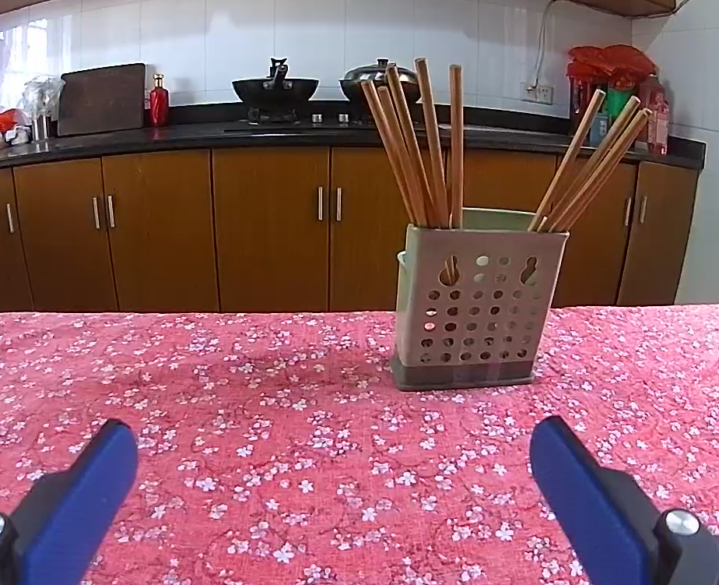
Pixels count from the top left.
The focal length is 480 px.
Input: Find the distance between the surface at [64, 385] and the camera. Use metres. No need to be exact.
Output: Around 0.36m.
Input: The red floral tablecloth located at [261, 485] is it farther from camera than the surface at [669, 330]? Reply YES or NO.
Output: NO.
Input: Can you tell how far the perforated grey utensil holder located at [469, 308] is from the camera? Use metres. No need to be exact.
Output: Around 0.38m.
Input: depth of the dark counter located at [184, 139]
Use metres. No need to be exact.
Output: Around 1.38m.
Input: Of the surface at [247, 335] and the surface at [363, 262], which sits deeper in the scene?
Output: The surface at [363, 262].
Input: Nearer to camera: the surface at [415, 298], or the surface at [240, 520]?
Output: The surface at [240, 520].
Input: Checking: how far is the surface at [308, 222] from my camera right now? Use metres. No need to be exact.
Output: Around 1.53m.
